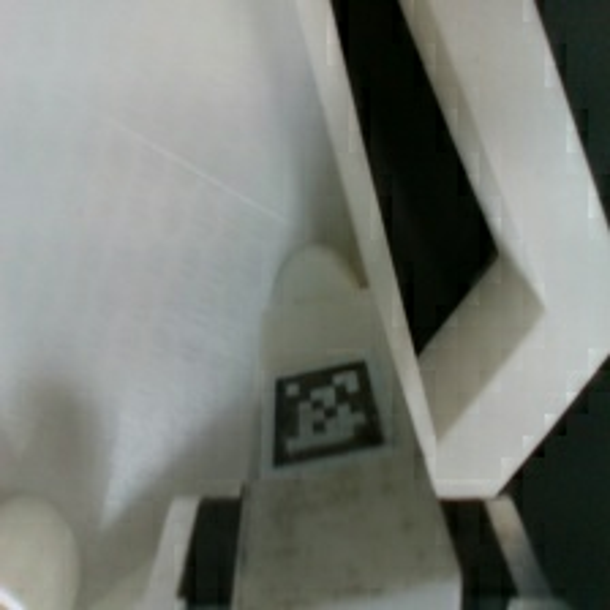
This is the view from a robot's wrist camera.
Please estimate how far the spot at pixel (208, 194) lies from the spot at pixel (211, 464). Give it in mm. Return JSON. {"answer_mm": 49}
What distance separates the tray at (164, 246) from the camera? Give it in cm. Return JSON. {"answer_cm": 12}
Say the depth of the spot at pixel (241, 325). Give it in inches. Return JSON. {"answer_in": 5}
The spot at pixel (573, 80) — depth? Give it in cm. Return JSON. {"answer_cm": 14}
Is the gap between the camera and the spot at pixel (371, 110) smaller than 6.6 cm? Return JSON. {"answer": false}
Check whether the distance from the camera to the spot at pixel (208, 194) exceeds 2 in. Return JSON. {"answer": true}
